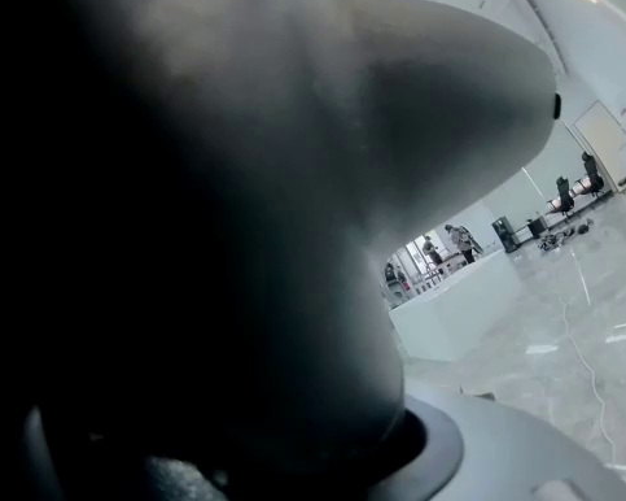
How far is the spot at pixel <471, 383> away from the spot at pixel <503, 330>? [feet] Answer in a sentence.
The real-world distance between the spot at pixel <471, 383> and the spot at pixel <503, 330> is approximately 2.3 feet.
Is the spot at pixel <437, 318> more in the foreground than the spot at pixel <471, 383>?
no
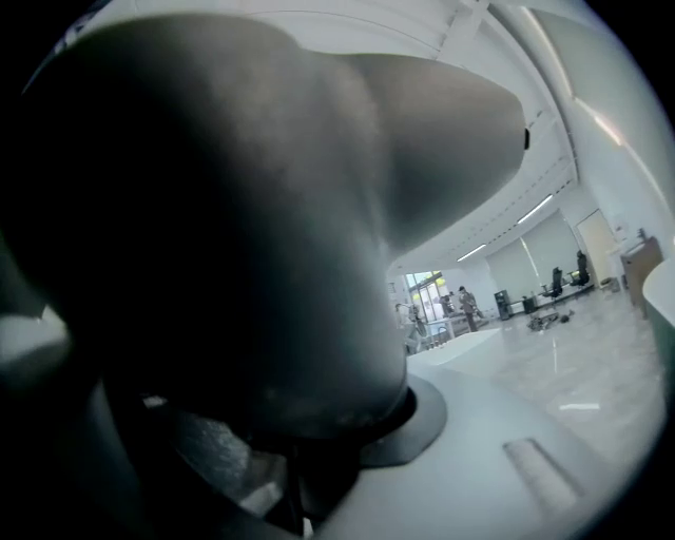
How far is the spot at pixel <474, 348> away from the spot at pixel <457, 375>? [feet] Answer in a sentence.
The real-world distance between the spot at pixel <474, 348> and the spot at pixel <457, 375> is approximately 1.4 feet.
